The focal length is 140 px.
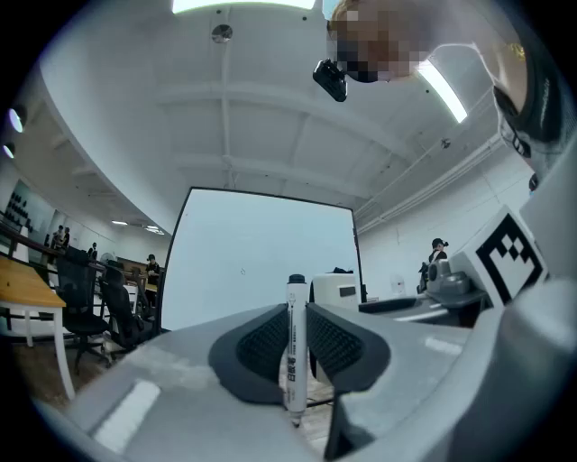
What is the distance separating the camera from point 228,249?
756 millimetres

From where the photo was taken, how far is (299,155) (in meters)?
2.80

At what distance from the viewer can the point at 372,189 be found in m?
3.61

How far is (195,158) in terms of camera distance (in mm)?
2673

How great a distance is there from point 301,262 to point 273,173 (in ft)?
8.95

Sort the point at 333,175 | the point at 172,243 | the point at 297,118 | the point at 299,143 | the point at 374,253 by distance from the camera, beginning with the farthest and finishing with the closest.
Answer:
the point at 374,253 > the point at 333,175 > the point at 299,143 > the point at 297,118 > the point at 172,243

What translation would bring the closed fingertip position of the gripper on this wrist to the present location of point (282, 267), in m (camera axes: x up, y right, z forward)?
(-0.155, -0.048, 0.678)

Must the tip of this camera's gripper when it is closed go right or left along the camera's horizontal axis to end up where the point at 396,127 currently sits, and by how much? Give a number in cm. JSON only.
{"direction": "right", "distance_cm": 207.7}

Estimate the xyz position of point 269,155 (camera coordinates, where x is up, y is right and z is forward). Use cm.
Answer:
(172.9, -45.5, 280.9)

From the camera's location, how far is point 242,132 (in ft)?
7.47

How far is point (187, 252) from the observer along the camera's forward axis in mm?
695

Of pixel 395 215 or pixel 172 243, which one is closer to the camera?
pixel 172 243

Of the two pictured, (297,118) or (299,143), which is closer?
(297,118)

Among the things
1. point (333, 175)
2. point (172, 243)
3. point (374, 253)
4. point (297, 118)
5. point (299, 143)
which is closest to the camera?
point (172, 243)

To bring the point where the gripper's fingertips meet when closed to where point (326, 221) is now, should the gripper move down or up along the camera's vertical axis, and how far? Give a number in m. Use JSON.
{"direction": "up", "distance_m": 0.132}

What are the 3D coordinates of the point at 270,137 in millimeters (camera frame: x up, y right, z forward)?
(1929, -374, 2428)

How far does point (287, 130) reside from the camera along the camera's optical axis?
229.4 centimetres

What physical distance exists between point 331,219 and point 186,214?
1009 mm

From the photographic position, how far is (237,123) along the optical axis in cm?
209.7

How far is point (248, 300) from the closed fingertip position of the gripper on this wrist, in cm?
69.6

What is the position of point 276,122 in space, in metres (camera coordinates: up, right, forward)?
(2.073, -0.245, 2.145)

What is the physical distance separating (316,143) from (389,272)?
13.491 ft

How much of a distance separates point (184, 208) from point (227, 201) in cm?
30.5

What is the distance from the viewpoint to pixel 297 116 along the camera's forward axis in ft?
6.75

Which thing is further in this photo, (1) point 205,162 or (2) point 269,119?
(1) point 205,162

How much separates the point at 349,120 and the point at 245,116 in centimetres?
188.8

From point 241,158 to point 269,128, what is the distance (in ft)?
3.20
